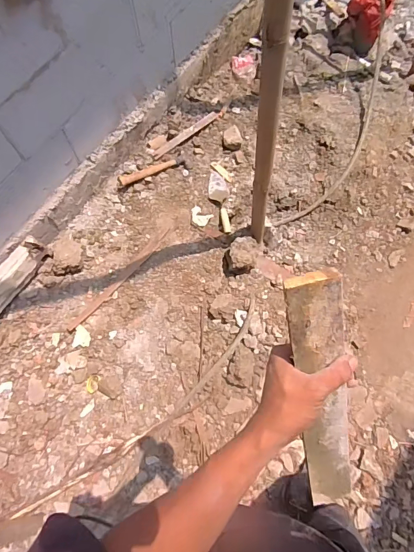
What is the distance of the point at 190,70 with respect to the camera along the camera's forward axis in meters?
1.637

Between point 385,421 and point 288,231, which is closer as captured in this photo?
point 385,421

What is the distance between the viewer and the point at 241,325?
140.8cm

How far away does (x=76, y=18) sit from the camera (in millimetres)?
1042

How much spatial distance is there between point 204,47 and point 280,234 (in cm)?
87.8

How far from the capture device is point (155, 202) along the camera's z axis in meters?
1.551

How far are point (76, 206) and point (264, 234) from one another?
2.547 ft

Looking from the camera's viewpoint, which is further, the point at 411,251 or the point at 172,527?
the point at 411,251

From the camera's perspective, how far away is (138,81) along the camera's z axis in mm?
1422

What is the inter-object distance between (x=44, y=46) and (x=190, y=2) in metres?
0.681

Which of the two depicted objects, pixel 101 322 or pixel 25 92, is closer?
pixel 25 92

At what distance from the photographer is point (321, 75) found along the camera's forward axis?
1809 millimetres

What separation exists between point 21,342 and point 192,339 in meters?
0.611

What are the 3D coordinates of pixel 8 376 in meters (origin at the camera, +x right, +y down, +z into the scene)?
(-0.698, 0.354, 1.354)

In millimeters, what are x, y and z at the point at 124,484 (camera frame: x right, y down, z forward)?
(-267, 672, 1248)

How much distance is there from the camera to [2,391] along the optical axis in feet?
4.387

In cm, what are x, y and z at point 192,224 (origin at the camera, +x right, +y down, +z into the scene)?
(-6.0, -21.3, 155.7)

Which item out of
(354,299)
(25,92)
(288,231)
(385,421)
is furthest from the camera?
(288,231)

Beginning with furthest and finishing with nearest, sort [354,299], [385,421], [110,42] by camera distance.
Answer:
[354,299] → [385,421] → [110,42]

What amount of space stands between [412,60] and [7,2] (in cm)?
201.0

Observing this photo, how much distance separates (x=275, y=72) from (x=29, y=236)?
978 mm

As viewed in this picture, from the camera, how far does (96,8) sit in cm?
108.4

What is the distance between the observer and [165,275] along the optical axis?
1470 millimetres
